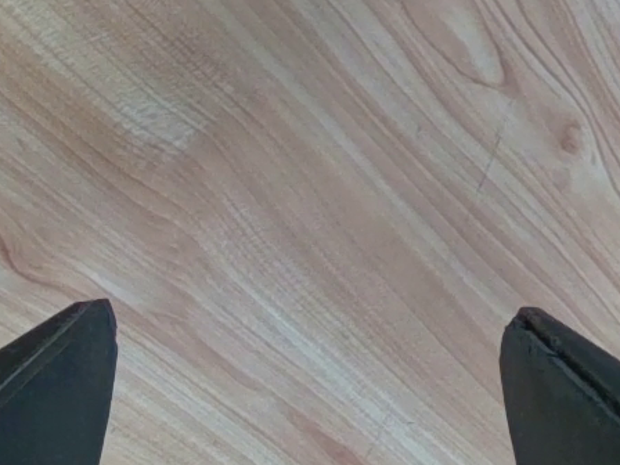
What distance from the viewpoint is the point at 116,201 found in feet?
0.675

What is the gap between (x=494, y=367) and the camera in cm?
27.8

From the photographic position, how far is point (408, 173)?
23.4 centimetres

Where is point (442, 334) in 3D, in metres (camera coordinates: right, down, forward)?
(0.039, 0.030, 0.263)

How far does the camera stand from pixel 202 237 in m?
0.218

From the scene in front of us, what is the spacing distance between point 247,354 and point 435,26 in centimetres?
9.8

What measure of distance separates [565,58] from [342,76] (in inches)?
2.57

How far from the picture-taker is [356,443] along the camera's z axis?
0.880 feet

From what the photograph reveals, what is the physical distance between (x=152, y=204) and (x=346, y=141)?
0.165 feet

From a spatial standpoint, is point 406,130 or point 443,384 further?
point 443,384

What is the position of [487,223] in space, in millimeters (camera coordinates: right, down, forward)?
(50, -3, 252)

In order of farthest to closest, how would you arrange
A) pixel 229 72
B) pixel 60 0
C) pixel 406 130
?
pixel 406 130 > pixel 229 72 > pixel 60 0

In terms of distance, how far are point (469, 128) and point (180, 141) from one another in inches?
3.08

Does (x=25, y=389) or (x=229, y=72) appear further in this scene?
(x=229, y=72)

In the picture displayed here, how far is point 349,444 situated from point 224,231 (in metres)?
0.086

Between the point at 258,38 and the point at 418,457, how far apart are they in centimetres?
14.7

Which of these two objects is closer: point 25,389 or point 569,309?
point 25,389

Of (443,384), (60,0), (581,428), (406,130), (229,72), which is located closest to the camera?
(581,428)

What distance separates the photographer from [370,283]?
245mm

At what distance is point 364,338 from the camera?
9.94 inches

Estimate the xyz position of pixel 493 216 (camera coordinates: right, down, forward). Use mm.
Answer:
(52, -5, 252)

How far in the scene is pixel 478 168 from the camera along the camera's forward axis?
242mm

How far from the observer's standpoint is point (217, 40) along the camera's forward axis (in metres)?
0.199
